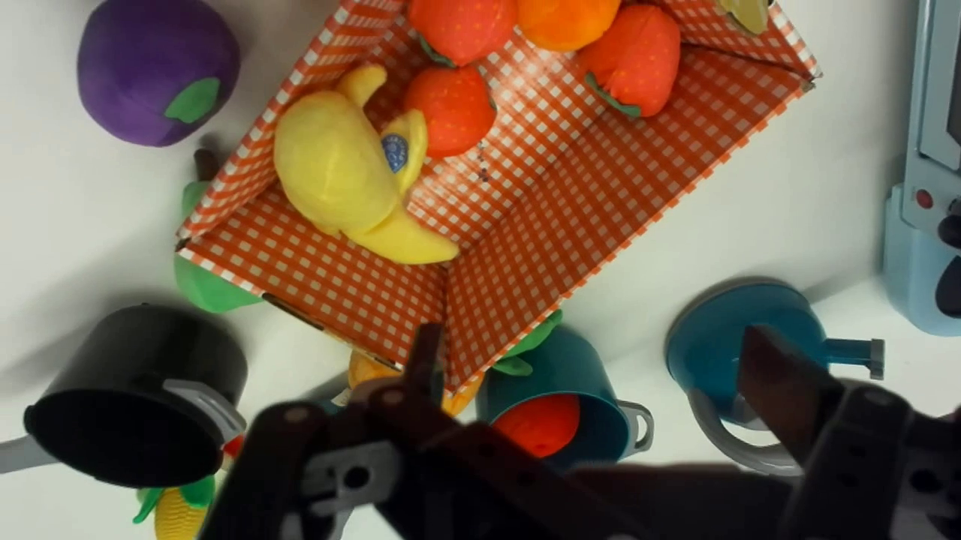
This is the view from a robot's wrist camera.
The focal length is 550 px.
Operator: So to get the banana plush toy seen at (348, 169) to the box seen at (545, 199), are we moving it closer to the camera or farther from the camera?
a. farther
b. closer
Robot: a
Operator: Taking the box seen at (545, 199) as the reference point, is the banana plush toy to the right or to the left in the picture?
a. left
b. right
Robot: a
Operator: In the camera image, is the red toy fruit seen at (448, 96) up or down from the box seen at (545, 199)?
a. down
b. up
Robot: b
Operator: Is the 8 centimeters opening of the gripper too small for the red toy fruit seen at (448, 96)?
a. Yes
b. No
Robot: b
